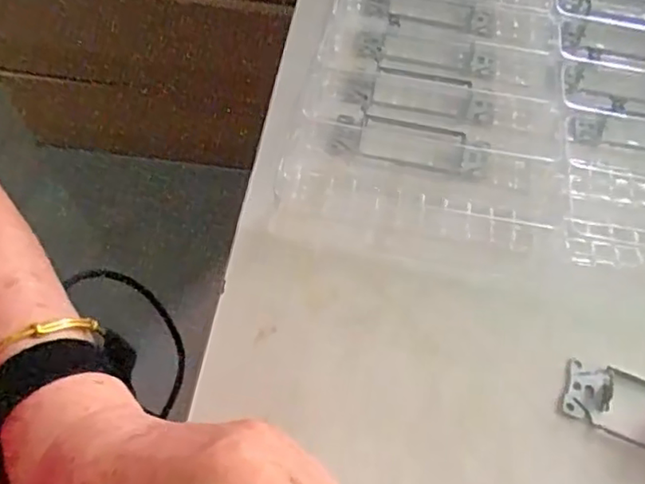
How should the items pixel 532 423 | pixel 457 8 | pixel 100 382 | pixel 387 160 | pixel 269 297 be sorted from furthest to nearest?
pixel 457 8 > pixel 387 160 > pixel 269 297 > pixel 532 423 > pixel 100 382

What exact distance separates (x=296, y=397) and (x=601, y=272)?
7.59 inches

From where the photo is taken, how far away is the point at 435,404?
304 millimetres

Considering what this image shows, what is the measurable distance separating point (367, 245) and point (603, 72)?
0.733 ft

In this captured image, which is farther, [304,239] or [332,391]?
[304,239]

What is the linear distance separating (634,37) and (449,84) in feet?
0.508

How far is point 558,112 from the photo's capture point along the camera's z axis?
390 mm

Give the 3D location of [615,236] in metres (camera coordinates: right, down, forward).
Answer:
(0.182, -0.004, 0.355)

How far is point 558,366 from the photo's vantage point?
31.3cm

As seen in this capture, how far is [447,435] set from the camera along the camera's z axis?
295mm

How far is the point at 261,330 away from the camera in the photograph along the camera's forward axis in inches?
12.80

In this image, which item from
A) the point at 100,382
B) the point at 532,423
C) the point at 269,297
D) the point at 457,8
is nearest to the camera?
the point at 100,382

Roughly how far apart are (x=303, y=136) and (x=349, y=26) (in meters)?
0.118

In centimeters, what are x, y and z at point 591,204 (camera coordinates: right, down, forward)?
(17.4, -2.4, 37.1)

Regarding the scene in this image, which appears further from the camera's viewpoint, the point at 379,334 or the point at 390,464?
the point at 379,334

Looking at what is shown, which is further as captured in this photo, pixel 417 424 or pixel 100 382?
pixel 417 424

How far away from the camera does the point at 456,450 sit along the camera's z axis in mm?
291

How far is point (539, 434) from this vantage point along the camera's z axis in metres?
0.294

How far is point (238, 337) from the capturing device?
322 millimetres

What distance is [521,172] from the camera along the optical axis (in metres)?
0.372

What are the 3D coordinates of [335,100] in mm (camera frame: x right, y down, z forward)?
(10, -100, 415)

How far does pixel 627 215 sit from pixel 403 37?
0.206m

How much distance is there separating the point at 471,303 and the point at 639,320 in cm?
9.6
